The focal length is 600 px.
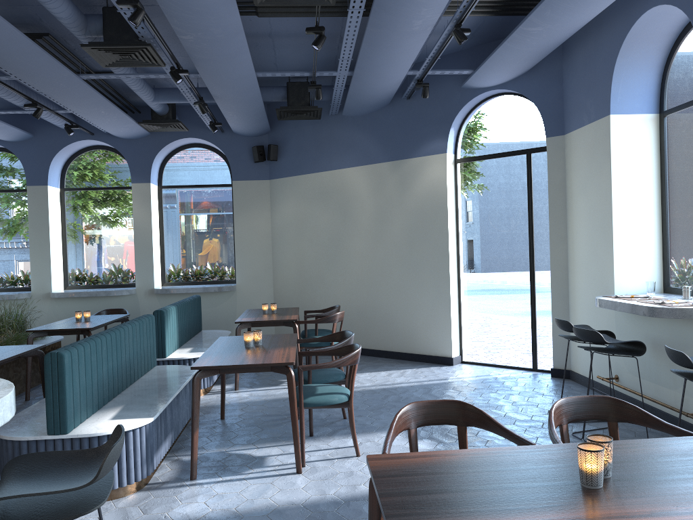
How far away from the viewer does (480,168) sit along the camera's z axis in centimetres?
748

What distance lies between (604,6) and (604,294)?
102 inches

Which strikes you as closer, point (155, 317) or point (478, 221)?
point (155, 317)

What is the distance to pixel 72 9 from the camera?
5.16 meters

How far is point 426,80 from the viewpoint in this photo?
7706 millimetres

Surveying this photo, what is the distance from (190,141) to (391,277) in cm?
426

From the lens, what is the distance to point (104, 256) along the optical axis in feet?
32.9

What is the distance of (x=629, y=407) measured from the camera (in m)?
2.70

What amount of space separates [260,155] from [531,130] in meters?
4.36

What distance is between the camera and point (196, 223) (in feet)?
33.2

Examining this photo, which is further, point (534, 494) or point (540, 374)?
point (540, 374)

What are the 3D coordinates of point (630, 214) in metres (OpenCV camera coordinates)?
(2.66, -0.42, 5.62)

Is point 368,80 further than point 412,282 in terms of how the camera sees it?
No

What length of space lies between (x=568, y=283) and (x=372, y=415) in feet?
8.99

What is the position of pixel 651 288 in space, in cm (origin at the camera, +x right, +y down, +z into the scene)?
(270, 25, 532)

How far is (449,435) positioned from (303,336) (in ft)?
10.1

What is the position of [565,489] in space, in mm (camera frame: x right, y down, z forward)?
(664, 694, 1819)

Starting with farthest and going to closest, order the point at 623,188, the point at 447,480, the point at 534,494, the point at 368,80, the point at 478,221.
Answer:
the point at 478,221 > the point at 368,80 > the point at 623,188 > the point at 447,480 > the point at 534,494

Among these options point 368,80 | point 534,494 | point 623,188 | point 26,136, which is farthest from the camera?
point 26,136

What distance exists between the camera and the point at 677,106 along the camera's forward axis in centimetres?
536

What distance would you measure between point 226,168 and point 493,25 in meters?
5.21

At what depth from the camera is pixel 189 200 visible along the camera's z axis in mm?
10121

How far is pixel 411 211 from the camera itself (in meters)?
7.92
